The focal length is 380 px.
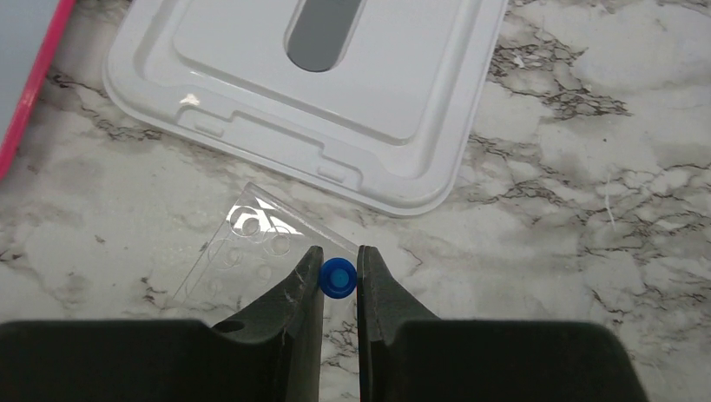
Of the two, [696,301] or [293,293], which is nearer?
[293,293]

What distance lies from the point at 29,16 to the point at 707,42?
452 mm

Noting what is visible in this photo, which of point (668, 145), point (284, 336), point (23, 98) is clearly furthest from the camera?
point (668, 145)

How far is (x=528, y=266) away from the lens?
0.237m

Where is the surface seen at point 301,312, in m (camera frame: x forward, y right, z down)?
(0.083, -0.012, 0.024)

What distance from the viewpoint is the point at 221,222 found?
21.7 centimetres

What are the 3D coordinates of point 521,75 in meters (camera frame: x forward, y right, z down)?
(0.261, 0.116, -0.087)

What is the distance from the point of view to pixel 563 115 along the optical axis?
26.0 centimetres

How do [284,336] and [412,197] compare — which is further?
[412,197]

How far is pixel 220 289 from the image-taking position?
0.692ft

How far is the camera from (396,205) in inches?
8.72

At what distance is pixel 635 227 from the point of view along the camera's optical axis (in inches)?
9.92

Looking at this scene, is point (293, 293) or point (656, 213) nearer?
point (293, 293)

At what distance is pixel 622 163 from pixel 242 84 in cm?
26.0

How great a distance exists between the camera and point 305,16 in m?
0.230

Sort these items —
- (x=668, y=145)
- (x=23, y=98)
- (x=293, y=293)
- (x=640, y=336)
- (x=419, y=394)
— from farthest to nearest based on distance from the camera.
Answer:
(x=668, y=145), (x=640, y=336), (x=23, y=98), (x=293, y=293), (x=419, y=394)

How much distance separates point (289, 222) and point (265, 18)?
122 mm

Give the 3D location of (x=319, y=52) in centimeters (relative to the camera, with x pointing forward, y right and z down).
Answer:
(22.7, -2.2, -8.9)

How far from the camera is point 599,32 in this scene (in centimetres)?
27.6

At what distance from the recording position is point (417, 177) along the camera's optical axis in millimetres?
224

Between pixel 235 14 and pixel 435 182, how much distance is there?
15.5 centimetres

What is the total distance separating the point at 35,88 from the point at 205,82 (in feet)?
0.269

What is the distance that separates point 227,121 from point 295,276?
137 mm
